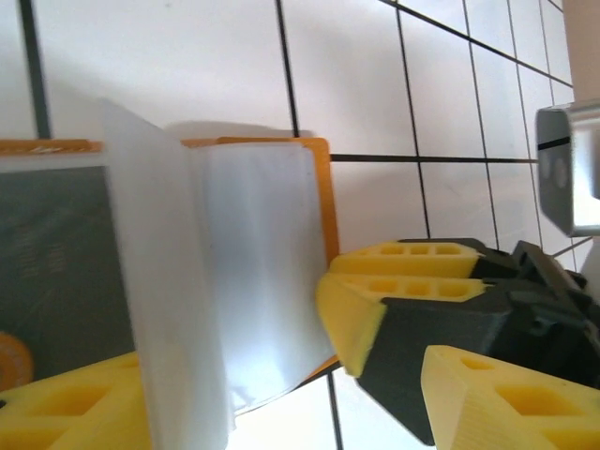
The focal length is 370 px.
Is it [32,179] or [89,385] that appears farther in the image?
[32,179]

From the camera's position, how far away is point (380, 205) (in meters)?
0.208

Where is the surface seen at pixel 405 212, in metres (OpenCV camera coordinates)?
(0.064, -0.009, 0.223)

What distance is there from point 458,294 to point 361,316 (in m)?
0.035

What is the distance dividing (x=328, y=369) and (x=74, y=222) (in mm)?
124

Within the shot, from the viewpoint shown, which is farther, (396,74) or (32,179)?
(396,74)

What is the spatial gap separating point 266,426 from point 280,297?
0.055 meters

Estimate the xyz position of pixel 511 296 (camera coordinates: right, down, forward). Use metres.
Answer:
(0.068, 0.022, 0.118)

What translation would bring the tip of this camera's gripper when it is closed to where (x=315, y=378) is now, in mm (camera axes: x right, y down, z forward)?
(6, 35, 74)

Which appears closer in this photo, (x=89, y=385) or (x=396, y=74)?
(x=89, y=385)

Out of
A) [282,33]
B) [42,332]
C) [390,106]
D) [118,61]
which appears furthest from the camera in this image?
[390,106]

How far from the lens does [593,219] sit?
0.114 m

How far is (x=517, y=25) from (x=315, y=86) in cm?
31.5

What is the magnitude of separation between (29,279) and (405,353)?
113 mm

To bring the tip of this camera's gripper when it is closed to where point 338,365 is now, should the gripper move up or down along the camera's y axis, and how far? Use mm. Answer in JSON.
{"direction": "down", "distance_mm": 32}

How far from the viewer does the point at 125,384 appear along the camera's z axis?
7.1 centimetres

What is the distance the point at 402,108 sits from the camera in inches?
9.07

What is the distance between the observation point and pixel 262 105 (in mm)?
162

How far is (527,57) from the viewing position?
38.3cm

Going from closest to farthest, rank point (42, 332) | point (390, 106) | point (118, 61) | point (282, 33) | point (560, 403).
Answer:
point (560, 403) < point (42, 332) < point (118, 61) < point (282, 33) < point (390, 106)

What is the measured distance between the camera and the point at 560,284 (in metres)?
0.131

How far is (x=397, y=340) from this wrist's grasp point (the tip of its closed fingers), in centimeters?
4.4

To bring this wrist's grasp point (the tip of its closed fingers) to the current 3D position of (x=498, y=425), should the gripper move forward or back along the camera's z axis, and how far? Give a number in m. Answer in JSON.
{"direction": "back", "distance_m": 0.033}

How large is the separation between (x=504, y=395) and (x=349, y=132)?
0.151 m

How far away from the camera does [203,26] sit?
0.147m

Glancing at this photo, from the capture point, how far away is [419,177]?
236mm

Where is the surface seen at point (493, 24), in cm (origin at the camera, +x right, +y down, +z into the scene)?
(17.8, -18.4, 33.4)
